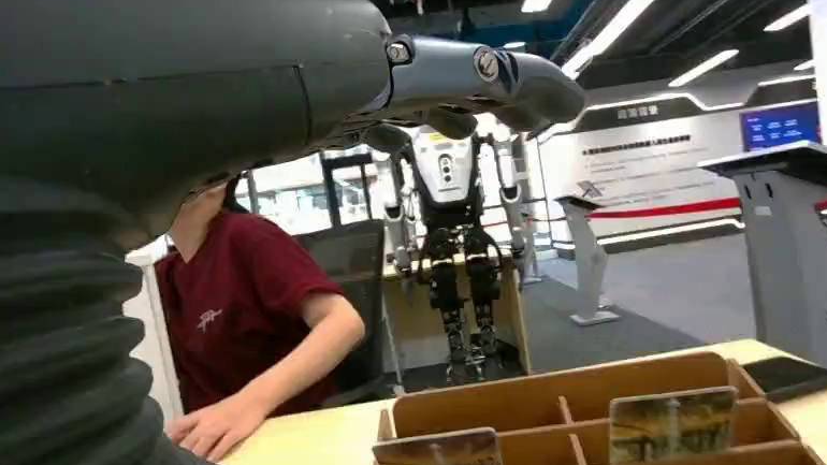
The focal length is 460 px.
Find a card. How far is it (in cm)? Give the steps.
Position in the image: (668, 425)
Opposite edges: (610, 432), (732, 419)
Size in the image = √((732 - 610)² + (432 - 419)²) = 123 px
Actual size ≈ 5.3 cm
Depth = focal length · actual size / size in the image = 460 · 5.3 / 123 = 19.8 cm
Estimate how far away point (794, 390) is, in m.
0.482
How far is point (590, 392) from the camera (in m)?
0.249
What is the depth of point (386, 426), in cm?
25.2
